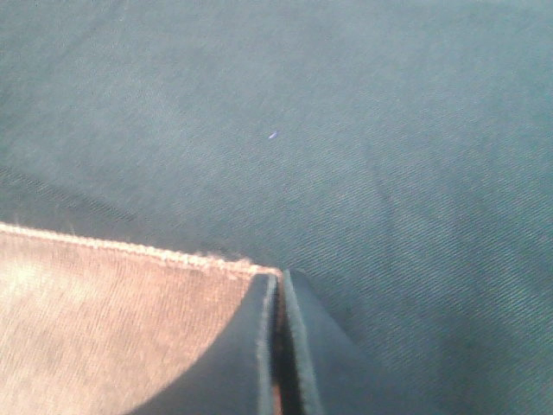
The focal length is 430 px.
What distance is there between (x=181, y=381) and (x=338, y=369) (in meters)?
0.03

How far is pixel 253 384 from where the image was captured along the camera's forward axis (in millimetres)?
67

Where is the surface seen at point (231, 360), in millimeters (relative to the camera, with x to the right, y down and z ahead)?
(-8, 29, 75)

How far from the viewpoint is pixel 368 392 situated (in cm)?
6.5

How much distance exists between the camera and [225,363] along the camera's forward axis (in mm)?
74

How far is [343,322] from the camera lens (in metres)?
0.12

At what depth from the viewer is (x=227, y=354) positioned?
77 mm

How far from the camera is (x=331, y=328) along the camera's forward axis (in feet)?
0.28

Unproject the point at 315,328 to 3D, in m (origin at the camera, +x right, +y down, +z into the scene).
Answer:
(0.008, 0.027, 0.086)

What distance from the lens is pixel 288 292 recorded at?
0.339 feet

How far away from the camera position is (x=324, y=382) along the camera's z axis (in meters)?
0.07

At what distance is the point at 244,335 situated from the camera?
0.08 meters

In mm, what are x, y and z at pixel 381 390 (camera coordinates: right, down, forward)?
(16, 30, 66)
